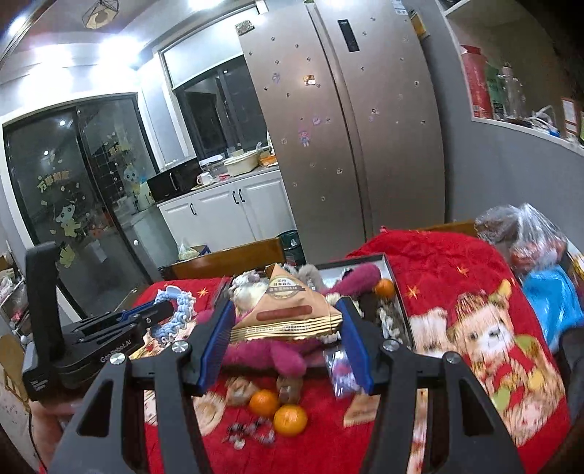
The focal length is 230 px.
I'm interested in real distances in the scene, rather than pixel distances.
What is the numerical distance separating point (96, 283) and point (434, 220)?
242.4 centimetres

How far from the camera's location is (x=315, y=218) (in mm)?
1264

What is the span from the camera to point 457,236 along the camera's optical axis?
1.297 feet

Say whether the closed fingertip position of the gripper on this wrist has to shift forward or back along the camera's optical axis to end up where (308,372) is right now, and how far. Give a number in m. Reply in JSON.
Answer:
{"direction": "forward", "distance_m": 0.126}

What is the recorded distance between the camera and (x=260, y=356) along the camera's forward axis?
25.0 cm

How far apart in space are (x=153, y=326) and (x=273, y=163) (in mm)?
1633

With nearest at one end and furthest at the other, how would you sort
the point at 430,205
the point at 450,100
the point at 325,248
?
the point at 450,100, the point at 430,205, the point at 325,248

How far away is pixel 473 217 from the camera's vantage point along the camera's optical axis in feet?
2.689

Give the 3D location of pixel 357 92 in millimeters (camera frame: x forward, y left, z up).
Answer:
(847, -340, 715)

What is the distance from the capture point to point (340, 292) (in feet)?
1.005

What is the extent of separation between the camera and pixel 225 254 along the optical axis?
26.98 inches

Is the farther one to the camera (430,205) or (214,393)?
(430,205)

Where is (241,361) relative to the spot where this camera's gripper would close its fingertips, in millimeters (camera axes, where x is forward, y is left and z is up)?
(138, 60, -121)

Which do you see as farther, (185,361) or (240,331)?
(240,331)

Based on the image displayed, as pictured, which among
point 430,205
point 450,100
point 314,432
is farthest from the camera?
point 430,205

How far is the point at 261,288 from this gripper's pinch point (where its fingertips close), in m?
0.272

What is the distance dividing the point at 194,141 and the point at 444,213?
2.283 meters

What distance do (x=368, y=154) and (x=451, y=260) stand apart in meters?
0.811

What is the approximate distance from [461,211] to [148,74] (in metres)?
2.967

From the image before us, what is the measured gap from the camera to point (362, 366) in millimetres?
69

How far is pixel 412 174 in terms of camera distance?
1.000 metres

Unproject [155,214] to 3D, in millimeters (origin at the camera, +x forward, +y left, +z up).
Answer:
(2089, 1393, 303)

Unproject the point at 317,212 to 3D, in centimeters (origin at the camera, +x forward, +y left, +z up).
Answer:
(124.1, -17.7, 17.3)

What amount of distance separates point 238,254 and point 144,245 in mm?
1791

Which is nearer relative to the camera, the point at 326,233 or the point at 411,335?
the point at 411,335

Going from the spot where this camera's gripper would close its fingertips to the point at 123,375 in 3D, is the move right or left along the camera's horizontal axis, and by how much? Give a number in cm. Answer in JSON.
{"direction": "left", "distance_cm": 5.5}

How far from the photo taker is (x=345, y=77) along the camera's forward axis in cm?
81.8
